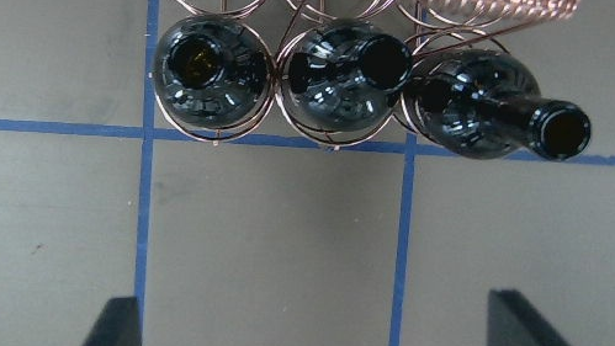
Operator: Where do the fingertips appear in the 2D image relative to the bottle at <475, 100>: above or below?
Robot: Below
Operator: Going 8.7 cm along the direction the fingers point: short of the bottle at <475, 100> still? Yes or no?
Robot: Yes
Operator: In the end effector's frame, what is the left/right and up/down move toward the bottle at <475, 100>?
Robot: 11.1 cm right, 3.8 cm up
